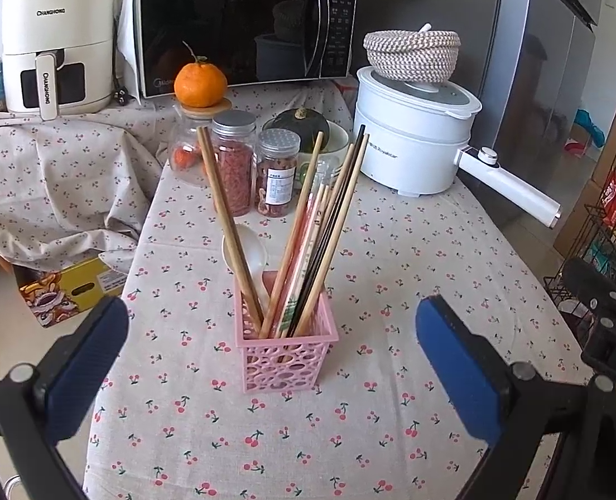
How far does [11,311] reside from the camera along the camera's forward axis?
594 mm

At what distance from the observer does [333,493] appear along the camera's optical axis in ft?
0.799

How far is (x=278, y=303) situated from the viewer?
0.963 ft

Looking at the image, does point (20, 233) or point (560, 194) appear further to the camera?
point (560, 194)

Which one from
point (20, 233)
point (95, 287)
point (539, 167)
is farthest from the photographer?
point (539, 167)

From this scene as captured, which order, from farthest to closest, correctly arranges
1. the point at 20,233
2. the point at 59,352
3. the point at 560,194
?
the point at 560,194 > the point at 20,233 > the point at 59,352

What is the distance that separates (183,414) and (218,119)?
1.136ft

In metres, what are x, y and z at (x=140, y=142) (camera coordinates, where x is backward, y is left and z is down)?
(-0.579, 0.321, -0.202)

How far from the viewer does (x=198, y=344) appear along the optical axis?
0.339 metres

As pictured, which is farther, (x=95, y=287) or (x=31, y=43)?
(x=95, y=287)

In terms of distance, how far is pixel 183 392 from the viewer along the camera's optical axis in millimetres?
296

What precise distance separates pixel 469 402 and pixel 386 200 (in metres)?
0.521

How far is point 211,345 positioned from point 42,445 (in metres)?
0.308

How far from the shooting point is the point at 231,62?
0.551m

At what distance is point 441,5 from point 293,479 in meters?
0.868

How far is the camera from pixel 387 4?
2.297ft

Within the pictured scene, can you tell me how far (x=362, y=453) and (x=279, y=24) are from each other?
0.674 meters

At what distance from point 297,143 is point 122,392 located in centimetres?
36.8

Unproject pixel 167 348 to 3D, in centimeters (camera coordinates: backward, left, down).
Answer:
(-32.8, 14.3, 10.7)

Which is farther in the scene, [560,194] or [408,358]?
[560,194]

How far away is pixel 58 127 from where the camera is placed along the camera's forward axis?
0.464 meters

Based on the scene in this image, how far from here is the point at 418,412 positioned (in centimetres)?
31.0

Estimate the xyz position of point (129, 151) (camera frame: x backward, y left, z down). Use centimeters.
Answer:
(-56.1, 33.3, -17.9)
